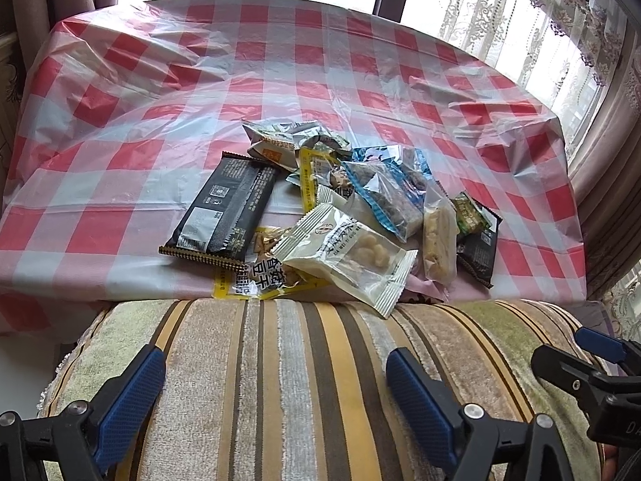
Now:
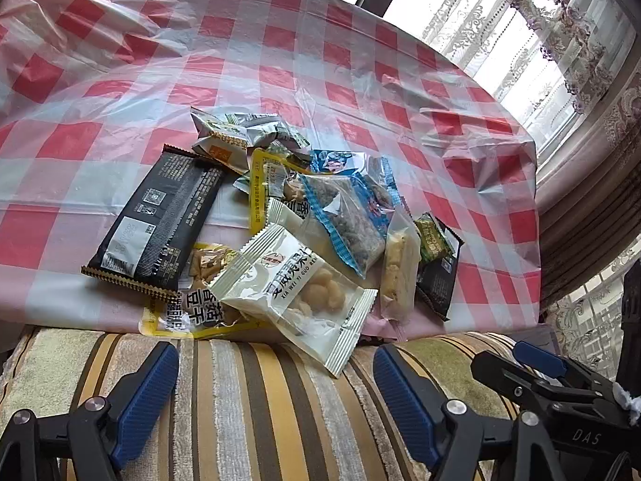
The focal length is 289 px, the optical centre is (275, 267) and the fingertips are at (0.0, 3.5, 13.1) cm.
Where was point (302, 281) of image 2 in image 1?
[351, 242]
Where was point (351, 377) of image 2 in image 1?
[398, 318]
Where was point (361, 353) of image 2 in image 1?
[408, 306]
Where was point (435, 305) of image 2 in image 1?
[478, 273]
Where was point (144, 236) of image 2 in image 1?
[213, 220]
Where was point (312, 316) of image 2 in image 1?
[361, 271]
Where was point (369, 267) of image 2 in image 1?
[410, 235]
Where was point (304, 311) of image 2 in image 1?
[354, 267]
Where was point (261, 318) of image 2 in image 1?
[317, 274]
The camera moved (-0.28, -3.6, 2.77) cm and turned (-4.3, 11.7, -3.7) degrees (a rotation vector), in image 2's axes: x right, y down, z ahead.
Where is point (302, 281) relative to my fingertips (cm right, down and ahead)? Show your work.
In image 1: (351, 242)
Lens distortion: small
With the camera's turn undone = (351, 242) rotated by (4.3, -11.7, 3.7) degrees = (293, 224)
Shift in y = 224 - 281 = -57 px
Pixels from centre = 224 - 267 = -43 px
Depth = (focal length · move down - pixels from centre · move ahead) / shift = (289 · (-3.6) - (-43) · 2.77) / (-57) = (-1040.4 - (-119.11)) / (-57) = -921.29 / (-57) = 16.2 cm
Right of the camera = (x - centre x) · depth / focal length = (302 - 275) · 16.2 / 289 = 1.5 cm
Down from the camera = (y - centre y) · depth / focal length = (281 - 267) · 16.2 / 289 = 0.8 cm
From the fingertips = (right, down, depth) - fingertips = (1.5, 0.8, 16.2) - (0.0, 3.5, 13.1) = (1.5, -2.7, 3.1) cm
Between the fingers? no
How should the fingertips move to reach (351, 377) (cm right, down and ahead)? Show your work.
In image 1: (398, 318)
Lens distortion: small
With the camera's turn undone = (398, 318) rotated by (4.3, -11.7, 3.7) degrees = (330, 299)
Shift in y = 299 - 377 = -78 px
Pixels from centre = 299 - 267 = 32 px
Depth = (focal length · move down - pixels from centre · move ahead) / shift = (289 · (-3.6) - 32 · 2.77) / (-78) = (-1040.4 - 88.64) / (-78) = -1129.04 / (-78) = 14.5 cm
Right of the camera ≈ 4.1 cm
Down from the camera ≈ 5.9 cm
From the fingertips = (right, down, depth) - fingertips = (4.1, 5.9, 14.5) - (0.0, 3.5, 13.1) = (4.1, 2.4, 1.4) cm
Between the fingers? no
